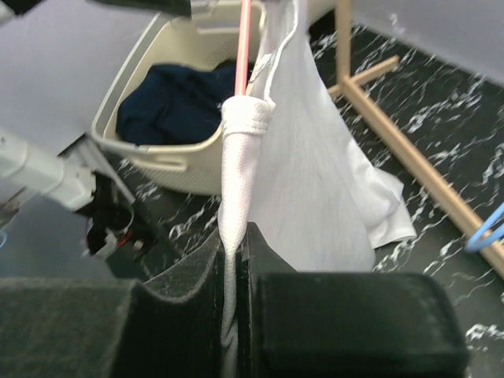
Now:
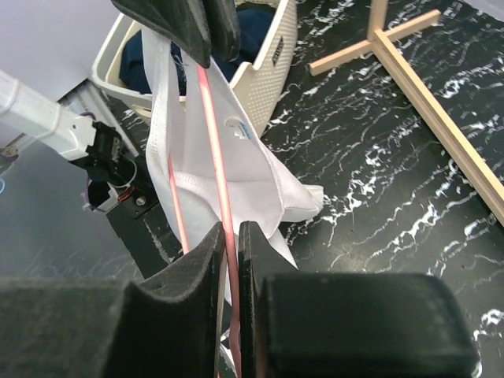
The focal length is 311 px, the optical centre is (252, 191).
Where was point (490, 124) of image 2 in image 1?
[452, 152]
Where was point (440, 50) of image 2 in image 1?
[402, 91]
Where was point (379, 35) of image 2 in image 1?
[347, 81]
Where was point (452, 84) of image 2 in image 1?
[415, 119]
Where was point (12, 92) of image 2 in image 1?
[25, 151]
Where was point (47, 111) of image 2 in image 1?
[54, 165]
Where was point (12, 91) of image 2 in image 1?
[25, 151]
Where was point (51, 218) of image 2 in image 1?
[51, 267]
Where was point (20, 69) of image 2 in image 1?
[23, 129]
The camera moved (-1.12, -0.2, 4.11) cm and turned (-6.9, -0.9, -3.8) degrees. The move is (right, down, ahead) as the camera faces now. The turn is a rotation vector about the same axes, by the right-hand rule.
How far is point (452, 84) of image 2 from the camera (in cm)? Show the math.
Match in image 1: (415, 119)
Lens distortion: small
Without the rotation = (415, 119) rotated by (6.9, 0.9, 3.8) degrees = (433, 89)
Parallax in x = 433 - 452 = -19 px
Pixels from centre = 433 - 252 = 181 px
Depth = (focal length * move right - pixels from centre * move ahead) / parallax = (311 * (-1.12) - 181 * 4.11) / (-19) = (-348.32 - 743.91) / (-19) = -1092.23 / (-19) = 57.5 cm
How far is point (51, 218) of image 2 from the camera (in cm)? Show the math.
Match in image 1: (51, 267)
Lens distortion: small
Without the rotation = (51, 267) rotated by (6.9, 0.9, 3.8) degrees = (58, 215)
Parallax in x = 58 - 51 = 7 px, too small to triangulate
Depth: about 65.0 cm
